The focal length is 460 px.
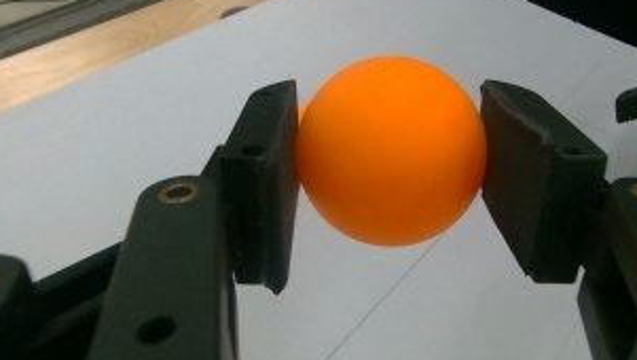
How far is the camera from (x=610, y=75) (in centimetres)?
41.6

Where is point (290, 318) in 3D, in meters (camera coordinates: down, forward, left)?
(0.076, 0.258, 0.014)

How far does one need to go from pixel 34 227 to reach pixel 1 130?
104mm

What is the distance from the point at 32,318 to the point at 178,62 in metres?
0.370

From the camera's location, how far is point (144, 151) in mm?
338

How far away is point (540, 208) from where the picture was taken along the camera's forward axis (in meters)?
0.080

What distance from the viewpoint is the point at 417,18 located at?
47.1 cm

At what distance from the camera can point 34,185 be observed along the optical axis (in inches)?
12.47

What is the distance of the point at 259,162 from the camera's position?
0.261 ft

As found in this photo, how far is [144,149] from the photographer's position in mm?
340

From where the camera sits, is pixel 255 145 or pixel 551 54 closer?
pixel 255 145

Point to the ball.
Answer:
[392, 151]

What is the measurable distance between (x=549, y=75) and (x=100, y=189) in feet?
1.280

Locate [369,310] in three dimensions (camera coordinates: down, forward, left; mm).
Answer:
(74, 263, -29)

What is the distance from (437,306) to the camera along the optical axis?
0.868 feet

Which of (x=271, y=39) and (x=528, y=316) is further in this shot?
(x=271, y=39)

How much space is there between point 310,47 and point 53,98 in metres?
0.214

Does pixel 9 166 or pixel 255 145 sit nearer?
pixel 255 145
